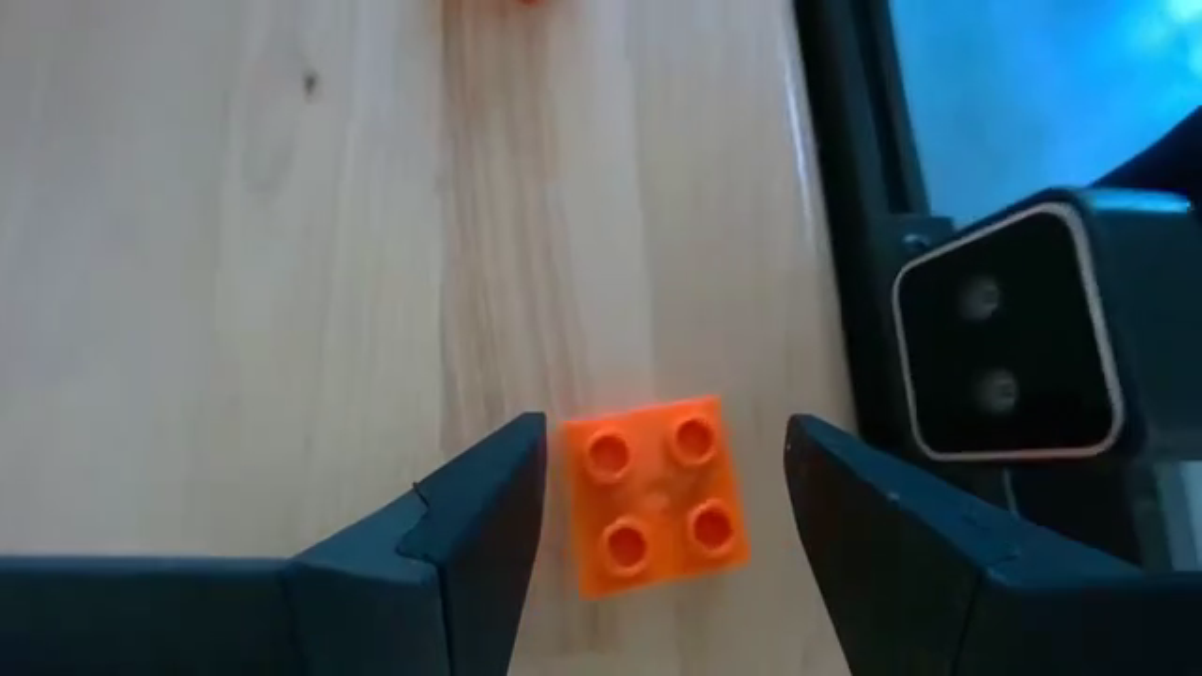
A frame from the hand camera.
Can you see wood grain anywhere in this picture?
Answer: Yes, the pale surface has visible wood grain.
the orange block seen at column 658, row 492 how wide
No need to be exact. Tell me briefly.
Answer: Looks like 4 cm.
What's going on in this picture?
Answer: Two dark gripper fingers are positioned on either side of an orange toy block with four round studs on a pale wooden surface, with a dark device and a bright blue area to the right.
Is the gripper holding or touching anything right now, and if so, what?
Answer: It doesn't appear to be holding anything, as the orange block sits between its open fingers with gaps on both sides.
